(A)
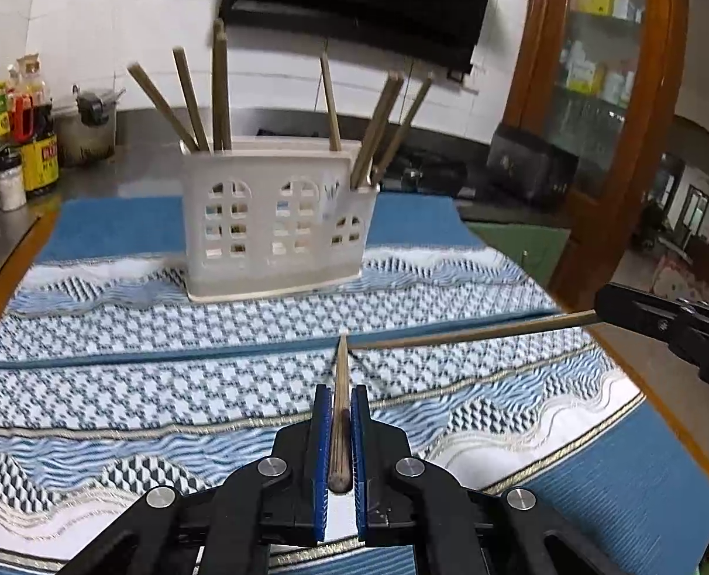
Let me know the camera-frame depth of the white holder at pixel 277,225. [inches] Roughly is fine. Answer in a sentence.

The camera is separated from the white holder at pixel 277,225 by 13 inches.

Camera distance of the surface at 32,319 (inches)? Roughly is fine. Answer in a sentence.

The distance between the camera and the surface at 32,319 comes out to 10 inches.

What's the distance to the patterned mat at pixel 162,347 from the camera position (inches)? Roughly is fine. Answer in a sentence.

The scene depth at the patterned mat at pixel 162,347 is 10 inches.

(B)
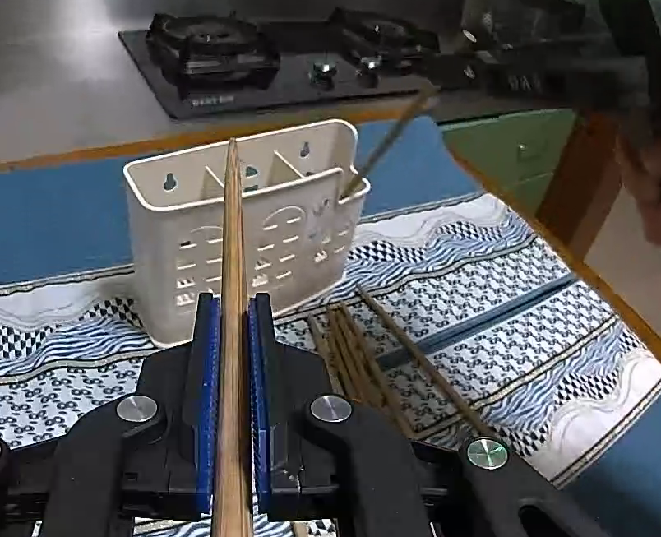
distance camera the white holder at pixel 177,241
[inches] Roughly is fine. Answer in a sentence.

The distance between the lens and the white holder at pixel 177,241 is 13 inches.

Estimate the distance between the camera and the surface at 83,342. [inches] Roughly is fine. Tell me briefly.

The surface at 83,342 sits 15 inches from the camera.

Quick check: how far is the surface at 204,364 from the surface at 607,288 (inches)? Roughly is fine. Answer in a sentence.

The straight-line distance between the surface at 204,364 and the surface at 607,288 is 24 inches.

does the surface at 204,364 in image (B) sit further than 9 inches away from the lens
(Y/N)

N

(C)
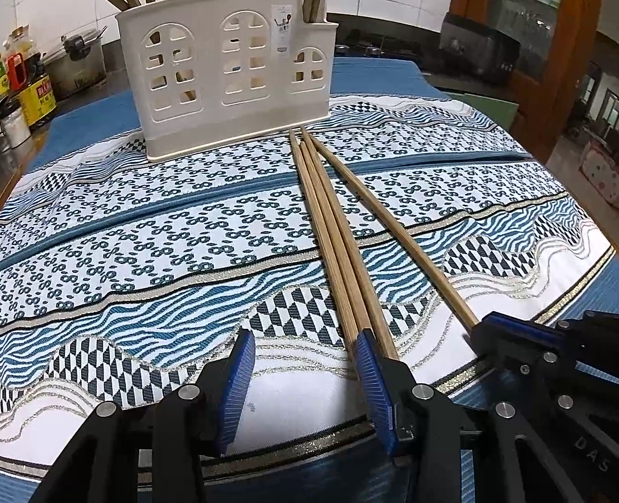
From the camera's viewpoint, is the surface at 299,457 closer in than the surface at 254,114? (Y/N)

Y

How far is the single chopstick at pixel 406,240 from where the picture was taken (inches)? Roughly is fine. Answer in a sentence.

In camera coordinates, the single chopstick at pixel 406,240 has a depth of 7 inches.

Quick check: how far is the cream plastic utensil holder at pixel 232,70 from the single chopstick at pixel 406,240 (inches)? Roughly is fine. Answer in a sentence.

distance from the cream plastic utensil holder at pixel 232,70 to the single chopstick at pixel 406,240 is roughly 8 inches

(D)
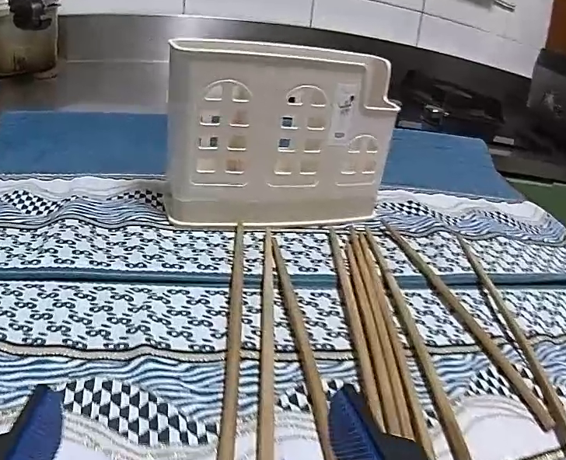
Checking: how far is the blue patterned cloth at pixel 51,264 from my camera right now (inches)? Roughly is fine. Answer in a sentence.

The camera sees the blue patterned cloth at pixel 51,264 at a depth of 12 inches.

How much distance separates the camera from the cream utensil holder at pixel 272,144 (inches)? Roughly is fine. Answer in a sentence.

In camera coordinates, the cream utensil holder at pixel 272,144 has a depth of 15 inches.

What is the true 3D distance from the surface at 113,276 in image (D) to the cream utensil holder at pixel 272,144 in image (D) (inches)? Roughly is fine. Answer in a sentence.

In the real scene, the surface at 113,276 in image (D) and the cream utensil holder at pixel 272,144 in image (D) are separated by 6 inches, point to point.

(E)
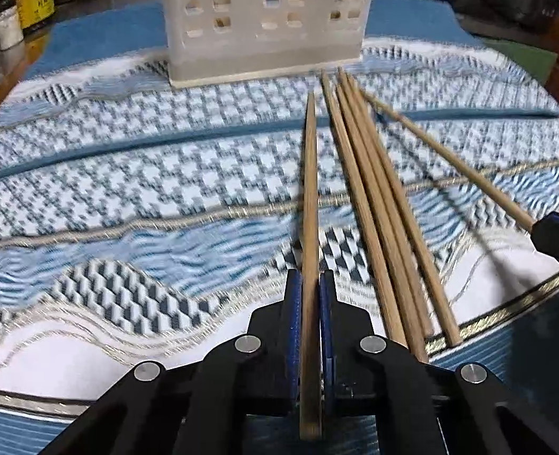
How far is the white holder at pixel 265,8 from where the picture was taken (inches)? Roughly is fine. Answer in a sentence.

The distance between the camera and the white holder at pixel 265,8 comes out to 9 inches.

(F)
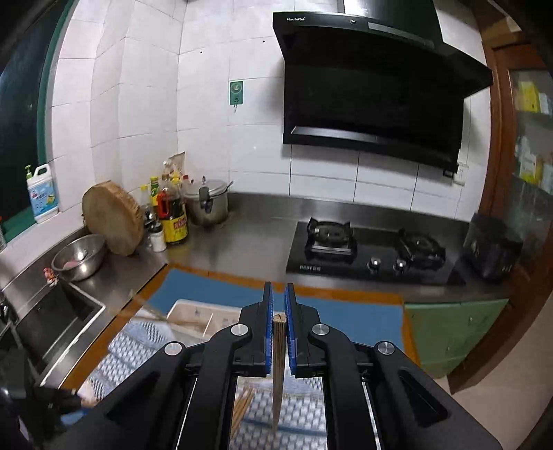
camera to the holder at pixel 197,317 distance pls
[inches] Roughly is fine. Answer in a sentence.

The camera is separated from the holder at pixel 197,317 by 14 inches.

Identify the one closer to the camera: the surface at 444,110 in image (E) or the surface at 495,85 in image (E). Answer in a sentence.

Of the surface at 444,110 in image (E) and the surface at 495,85 in image (E), the camera is closer to the surface at 444,110 in image (E).

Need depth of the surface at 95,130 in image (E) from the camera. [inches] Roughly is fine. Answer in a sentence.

Along the camera's viewing axis, the surface at 95,130 in image (E) is 9 inches out.

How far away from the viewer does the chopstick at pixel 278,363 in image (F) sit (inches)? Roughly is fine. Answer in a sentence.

From where the picture was taken, the chopstick at pixel 278,363 in image (F) is about 4 inches away.

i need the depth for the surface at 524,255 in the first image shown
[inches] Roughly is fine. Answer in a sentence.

From where the picture was taken, the surface at 524,255 in the first image shown is about 43 inches away.

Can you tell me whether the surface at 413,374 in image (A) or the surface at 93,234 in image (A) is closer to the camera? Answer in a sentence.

Comparing the surface at 413,374 in image (A) and the surface at 93,234 in image (A), the smaller distance from the camera belongs to the surface at 413,374 in image (A).

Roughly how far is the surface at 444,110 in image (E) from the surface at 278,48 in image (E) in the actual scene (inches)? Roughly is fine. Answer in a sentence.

From the surface at 444,110 in image (E) to the surface at 278,48 in image (E) it is 6 inches.

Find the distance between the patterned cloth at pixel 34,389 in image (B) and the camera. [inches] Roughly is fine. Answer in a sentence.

Looking through the camera, the patterned cloth at pixel 34,389 in image (B) is about 13 inches away.

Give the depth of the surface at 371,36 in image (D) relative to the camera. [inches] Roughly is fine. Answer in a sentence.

Seen from the camera, the surface at 371,36 in image (D) lies at a depth of 49 inches.

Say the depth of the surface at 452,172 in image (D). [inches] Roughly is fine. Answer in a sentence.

The estimated depth of the surface at 452,172 in image (D) from the camera is 24 inches.

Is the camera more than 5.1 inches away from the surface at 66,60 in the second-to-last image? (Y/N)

Y

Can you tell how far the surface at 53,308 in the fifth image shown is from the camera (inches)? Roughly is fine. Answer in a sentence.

From the look of it, the surface at 53,308 in the fifth image shown is 5 inches from the camera.

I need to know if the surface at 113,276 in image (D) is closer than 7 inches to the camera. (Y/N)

N

